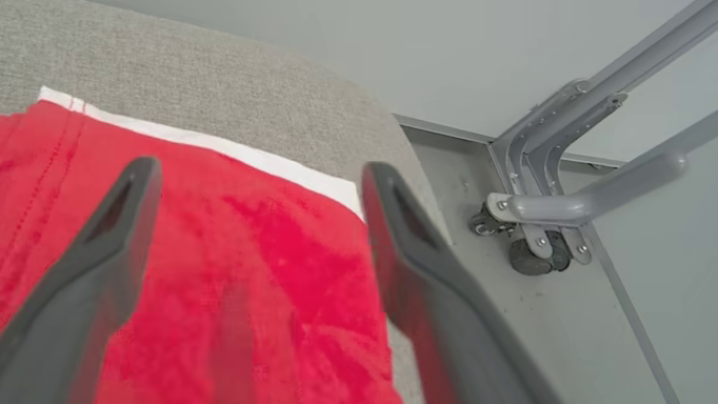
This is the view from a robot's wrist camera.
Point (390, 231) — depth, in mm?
about 90 mm
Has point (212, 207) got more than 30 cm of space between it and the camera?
no
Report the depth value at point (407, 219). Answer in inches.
about 3.6 in
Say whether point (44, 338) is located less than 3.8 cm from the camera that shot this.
no
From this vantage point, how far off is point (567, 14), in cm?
about 70.9 cm
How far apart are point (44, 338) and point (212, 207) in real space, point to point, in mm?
about 135 mm
